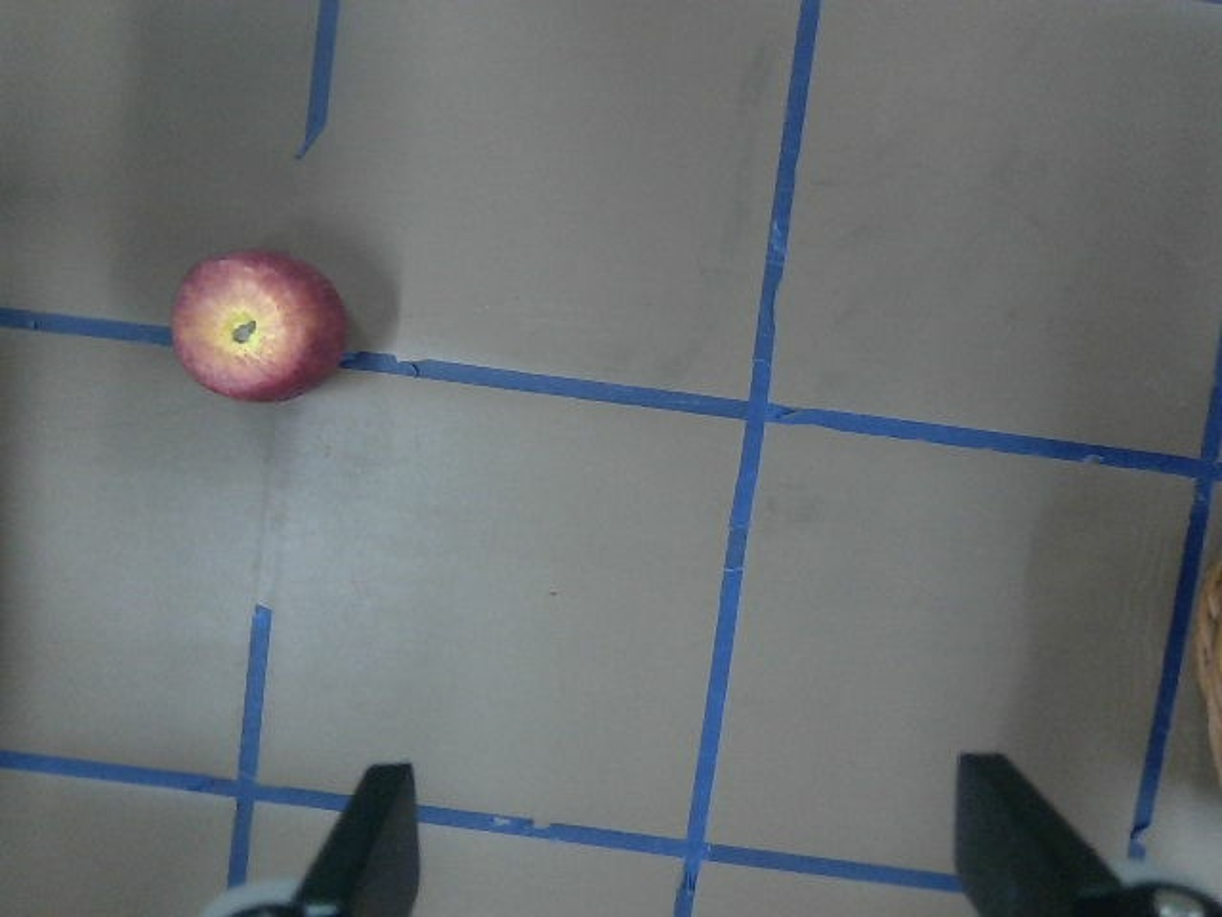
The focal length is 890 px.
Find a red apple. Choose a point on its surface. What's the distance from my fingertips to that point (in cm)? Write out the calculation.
Where the fingertips would meet: at (680, 778), depth: about 16.0 cm
Red apple: at (256, 325), depth: about 40.4 cm
Forward = object depth - fingertip depth = 40.4 - 16.0 = 24.4 cm
Right of the fingertips: about -17.5 cm
Down from the fingertips: about -11.8 cm
Distance = sqrt(forward^2 + right^2 + down^2) = sqrt(24.4^2 + (-17.5)^2 + (-11.8)^2) = 32.3 cm
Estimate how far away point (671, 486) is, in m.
0.468
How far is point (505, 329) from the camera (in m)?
0.463
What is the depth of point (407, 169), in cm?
45.7
